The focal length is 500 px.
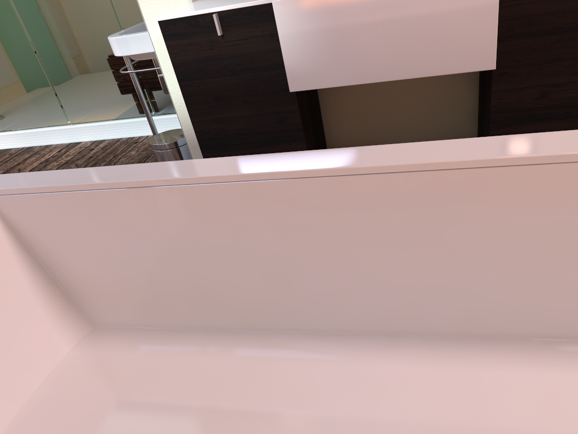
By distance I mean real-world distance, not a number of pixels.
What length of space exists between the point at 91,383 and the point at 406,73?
121 cm

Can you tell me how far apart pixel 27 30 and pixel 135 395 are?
3.15 m

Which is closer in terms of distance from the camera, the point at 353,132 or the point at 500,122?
the point at 500,122

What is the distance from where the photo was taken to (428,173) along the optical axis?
2.72 ft

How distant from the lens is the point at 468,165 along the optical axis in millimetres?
806

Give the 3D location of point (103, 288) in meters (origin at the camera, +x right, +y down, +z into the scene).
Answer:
(-0.43, 0.12, 1.17)

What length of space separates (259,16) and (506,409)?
1.32 meters

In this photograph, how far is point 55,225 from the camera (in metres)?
1.09

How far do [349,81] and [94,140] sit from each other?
264 cm

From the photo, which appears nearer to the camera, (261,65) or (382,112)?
(261,65)

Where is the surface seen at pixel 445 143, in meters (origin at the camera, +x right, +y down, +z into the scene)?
(0.27, -0.16, 0.87)

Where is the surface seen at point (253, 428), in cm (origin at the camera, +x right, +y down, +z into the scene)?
(-6, 34, 90)

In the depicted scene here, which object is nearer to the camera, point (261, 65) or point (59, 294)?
point (59, 294)

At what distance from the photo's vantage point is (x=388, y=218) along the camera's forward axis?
2.95ft

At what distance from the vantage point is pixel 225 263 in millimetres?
1047

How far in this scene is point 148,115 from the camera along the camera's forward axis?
2.60 meters

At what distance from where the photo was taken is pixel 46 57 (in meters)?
3.37

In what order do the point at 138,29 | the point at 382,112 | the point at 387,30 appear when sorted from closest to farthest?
the point at 387,30 < the point at 382,112 < the point at 138,29

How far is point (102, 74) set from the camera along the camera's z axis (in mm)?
3358

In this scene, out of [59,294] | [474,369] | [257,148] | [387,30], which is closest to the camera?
[474,369]

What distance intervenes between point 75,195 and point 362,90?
134 cm

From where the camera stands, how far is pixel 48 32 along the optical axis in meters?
3.26

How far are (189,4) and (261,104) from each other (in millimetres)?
495
